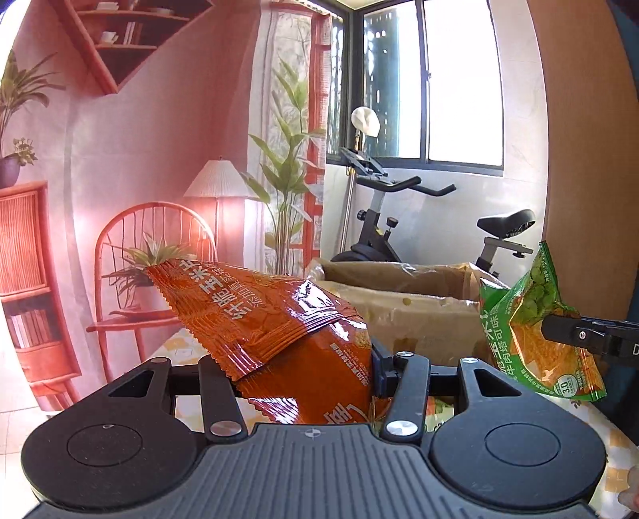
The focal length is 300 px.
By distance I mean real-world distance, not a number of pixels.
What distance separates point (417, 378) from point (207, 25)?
110.0cm

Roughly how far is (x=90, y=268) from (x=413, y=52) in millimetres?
1995

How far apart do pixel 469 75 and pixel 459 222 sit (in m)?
0.84

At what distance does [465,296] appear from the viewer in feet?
1.63

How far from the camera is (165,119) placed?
0.72 meters

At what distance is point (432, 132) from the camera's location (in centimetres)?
149.2

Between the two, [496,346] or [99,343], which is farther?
[99,343]

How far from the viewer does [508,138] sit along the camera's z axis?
1.05 metres

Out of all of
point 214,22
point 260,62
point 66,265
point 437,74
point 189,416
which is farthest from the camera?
point 437,74

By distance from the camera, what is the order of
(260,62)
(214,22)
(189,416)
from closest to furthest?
1. (189,416)
2. (214,22)
3. (260,62)

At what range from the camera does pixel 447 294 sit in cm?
51.7

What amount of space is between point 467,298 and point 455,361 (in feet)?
0.59

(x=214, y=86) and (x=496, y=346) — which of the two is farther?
(x=214, y=86)

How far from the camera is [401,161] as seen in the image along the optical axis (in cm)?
161.0

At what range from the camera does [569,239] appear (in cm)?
50.6

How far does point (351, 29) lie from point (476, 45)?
3.128 feet

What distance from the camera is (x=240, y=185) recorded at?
3.141 ft

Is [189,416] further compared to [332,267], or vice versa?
[332,267]

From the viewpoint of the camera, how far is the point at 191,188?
2.758 feet

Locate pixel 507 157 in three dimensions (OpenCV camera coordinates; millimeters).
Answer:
(877, -510, 1076)

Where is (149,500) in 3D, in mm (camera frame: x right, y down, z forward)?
(-29, 41, 35)

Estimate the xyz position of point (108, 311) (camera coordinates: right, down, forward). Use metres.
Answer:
(-0.616, 0.126, 0.735)

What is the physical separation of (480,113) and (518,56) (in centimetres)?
40.9
